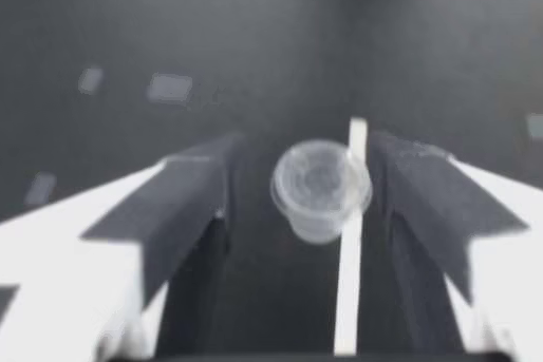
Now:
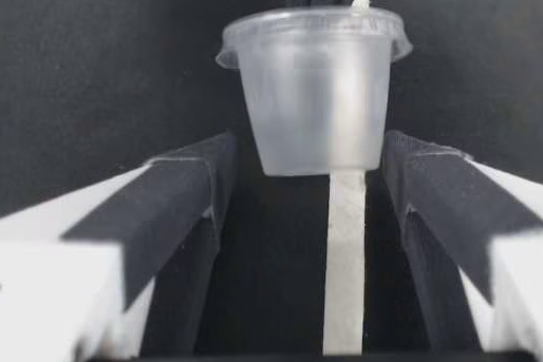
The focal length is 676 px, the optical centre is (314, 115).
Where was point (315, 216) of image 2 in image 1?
[333, 255]
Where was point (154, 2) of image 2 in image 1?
[250, 147]
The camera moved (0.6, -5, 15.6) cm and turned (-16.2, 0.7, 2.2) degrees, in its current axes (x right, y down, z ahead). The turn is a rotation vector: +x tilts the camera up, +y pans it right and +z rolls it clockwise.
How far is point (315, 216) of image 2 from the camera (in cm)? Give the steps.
Match in image 1: (333, 255)
Lens distortion: small
Without the rotation = (333, 255) rotated by (16.2, -0.7, -2.2) degrees = (326, 61)
Disparity in y = 61 - 216 = -155 px
Pixels from centre = 61 - 115 = -54 px
Depth = (focal length · move down - pixels from centre · move ahead) / disparity = (676 · (-5) - (-54) · 15.6) / (-155) = (-3380 - (-842.4)) / (-155) = -2537.6 / (-155) = 16.4 cm
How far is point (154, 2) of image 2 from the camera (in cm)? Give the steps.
Match in image 1: (250, 147)
Lens distortion: small
Without the rotation = (250, 147) rotated by (16.2, -0.7, -2.2) degrees = (237, -44)
Disparity in x = 237 - 154 = 83 px
Pixels from centre = 237 - 314 = -77 px
Depth = (focal length · move right - pixels from centre · move ahead) / disparity = (676 · 0.6 - (-77) · 15.6) / 83 = (405.6 - (-1201.2)) / 83 = 1606.8 / 83 = 19.4 cm
